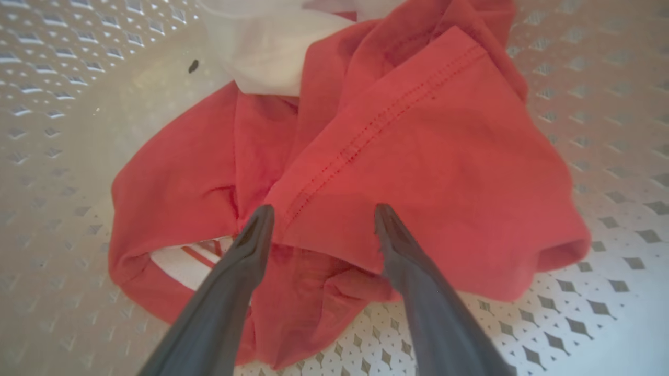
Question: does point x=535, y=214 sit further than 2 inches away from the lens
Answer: Yes.

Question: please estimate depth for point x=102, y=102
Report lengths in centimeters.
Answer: About 14.0 centimeters.

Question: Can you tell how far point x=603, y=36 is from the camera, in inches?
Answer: About 3.4 inches.

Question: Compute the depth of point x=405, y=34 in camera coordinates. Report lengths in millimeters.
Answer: About 107 millimeters.

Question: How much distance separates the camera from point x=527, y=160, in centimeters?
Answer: About 10.1 centimeters.

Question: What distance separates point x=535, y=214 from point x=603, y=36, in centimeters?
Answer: About 6.9 centimeters.

